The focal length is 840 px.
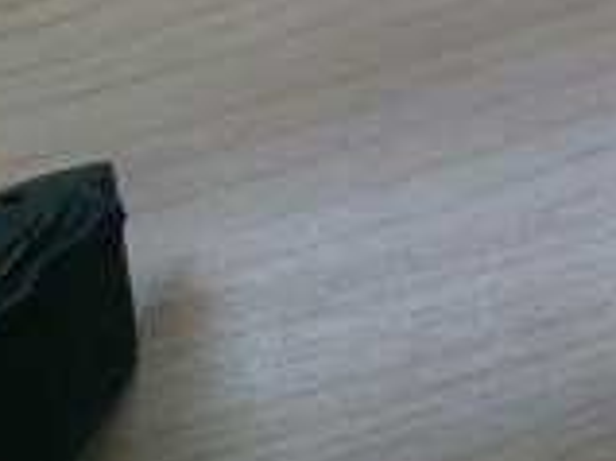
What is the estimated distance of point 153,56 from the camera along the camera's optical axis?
14.4cm

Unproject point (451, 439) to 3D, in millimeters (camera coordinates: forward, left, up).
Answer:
(113, -19, -28)

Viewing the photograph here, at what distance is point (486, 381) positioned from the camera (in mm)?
114

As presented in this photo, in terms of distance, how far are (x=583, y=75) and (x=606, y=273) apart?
1.31 inches

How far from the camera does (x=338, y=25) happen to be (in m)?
0.14

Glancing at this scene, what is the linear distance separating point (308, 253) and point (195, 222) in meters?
0.02

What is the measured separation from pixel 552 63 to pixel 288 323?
0.06m

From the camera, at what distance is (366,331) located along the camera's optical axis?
120 mm

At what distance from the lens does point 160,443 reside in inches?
4.74

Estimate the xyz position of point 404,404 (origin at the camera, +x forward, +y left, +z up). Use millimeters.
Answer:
(115, -13, -24)

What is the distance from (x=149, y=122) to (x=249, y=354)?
42mm

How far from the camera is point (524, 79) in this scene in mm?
130

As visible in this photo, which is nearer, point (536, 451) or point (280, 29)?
point (536, 451)

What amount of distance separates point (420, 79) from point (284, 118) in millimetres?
22

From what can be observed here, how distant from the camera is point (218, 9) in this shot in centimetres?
14.5

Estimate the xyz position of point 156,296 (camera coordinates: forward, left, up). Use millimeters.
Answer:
(128, 21, -9)

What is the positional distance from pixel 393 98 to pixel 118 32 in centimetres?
4.9

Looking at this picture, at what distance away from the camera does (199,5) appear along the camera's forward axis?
0.480 feet

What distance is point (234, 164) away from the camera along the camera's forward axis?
134 mm

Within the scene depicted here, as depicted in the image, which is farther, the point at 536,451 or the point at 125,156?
the point at 125,156
